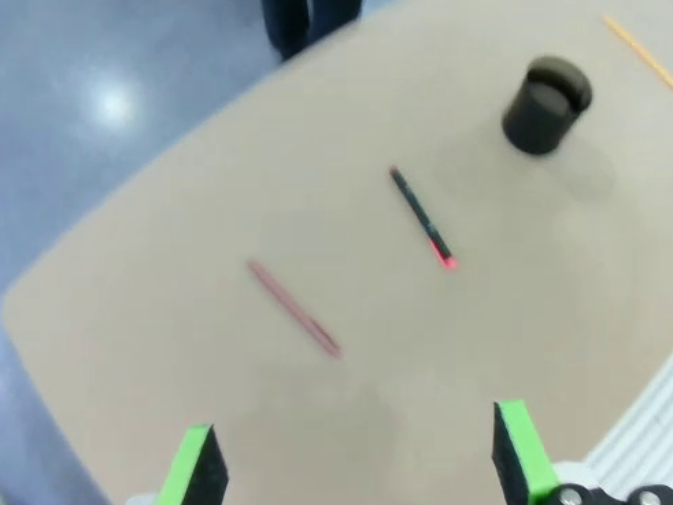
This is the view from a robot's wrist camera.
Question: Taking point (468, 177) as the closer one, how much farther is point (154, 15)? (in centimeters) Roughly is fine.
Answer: About 127 cm further away.

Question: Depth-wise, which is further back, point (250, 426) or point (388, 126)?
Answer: Point (388, 126) is the farther one.

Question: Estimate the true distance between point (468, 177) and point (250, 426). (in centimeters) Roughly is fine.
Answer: roughly 37 cm

